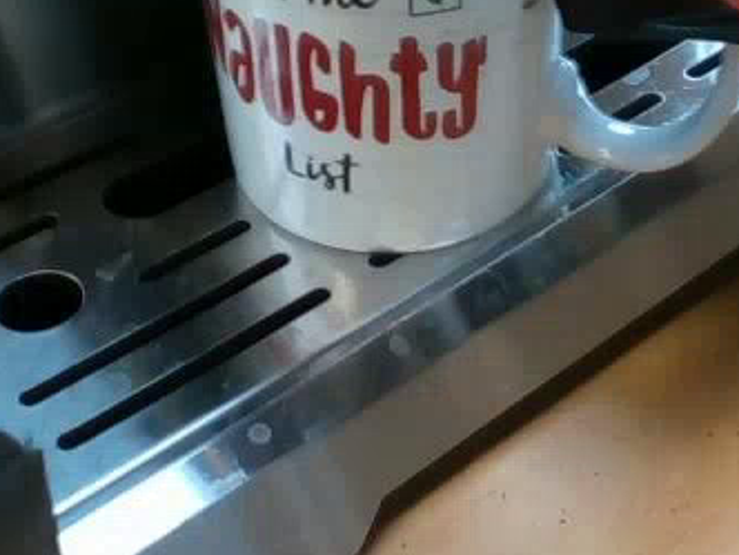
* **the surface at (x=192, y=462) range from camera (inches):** 11.0
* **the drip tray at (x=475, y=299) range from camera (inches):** 12.2
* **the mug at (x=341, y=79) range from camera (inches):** 11.1
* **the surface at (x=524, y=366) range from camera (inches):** 12.7
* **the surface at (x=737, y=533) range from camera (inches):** 12.7
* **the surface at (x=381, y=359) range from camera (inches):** 11.7
